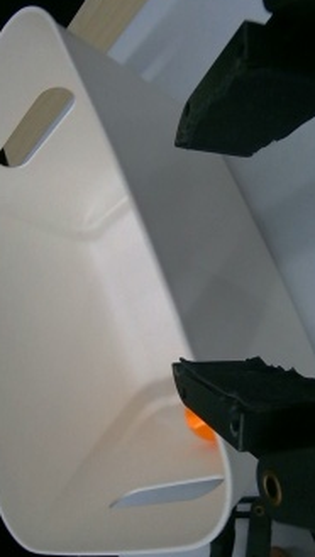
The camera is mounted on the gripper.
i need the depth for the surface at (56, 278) about 32.7 centimeters
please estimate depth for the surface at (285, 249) about 25.8 centimeters
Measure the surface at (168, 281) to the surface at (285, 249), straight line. about 15.0 centimeters
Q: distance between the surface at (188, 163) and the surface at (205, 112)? about 13.1 centimeters
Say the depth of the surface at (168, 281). about 13.7 centimeters
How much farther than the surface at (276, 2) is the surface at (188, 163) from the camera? about 14.5 centimeters
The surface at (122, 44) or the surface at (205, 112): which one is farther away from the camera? the surface at (122, 44)
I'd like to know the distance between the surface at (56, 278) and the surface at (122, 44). about 22.3 centimeters
